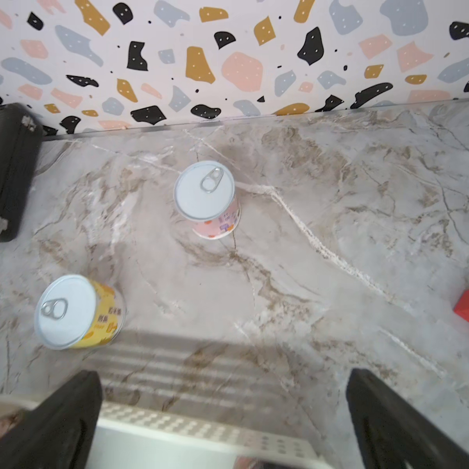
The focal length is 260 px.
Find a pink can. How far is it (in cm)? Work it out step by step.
Position in the image: (206, 198)
Opposite edges: (175, 206), (236, 194)
Apparent span = √((236 − 175)² + (206 − 194)²) = 62 px
True span ≈ 7.4 cm
Depth = focal length × true span / apparent span = 260 × 7.4 / 62 = 31.0 cm
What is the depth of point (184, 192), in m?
0.318
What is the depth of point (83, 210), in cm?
40.9
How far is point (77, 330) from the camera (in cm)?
28.2
